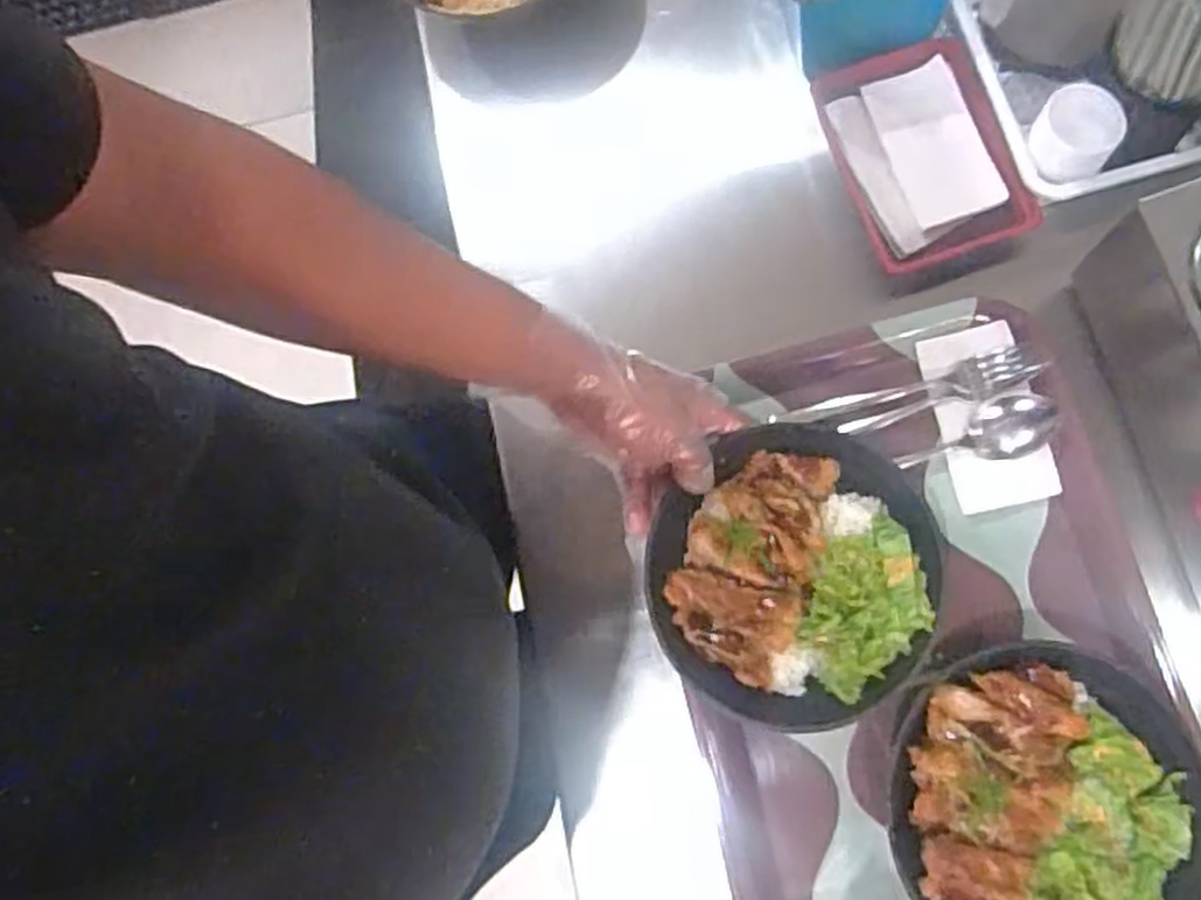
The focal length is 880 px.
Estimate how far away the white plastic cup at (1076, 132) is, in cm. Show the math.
Edge pixels: (1106, 89), (1045, 181)
Physical size ≈ 7.9 cm
Apparent size = √((1106 − 1045)² + (181 − 89)²) = 110 px
Depth = focal length × physical size / apparent size = 880 × 7.9 / 110 = 63.2 cm
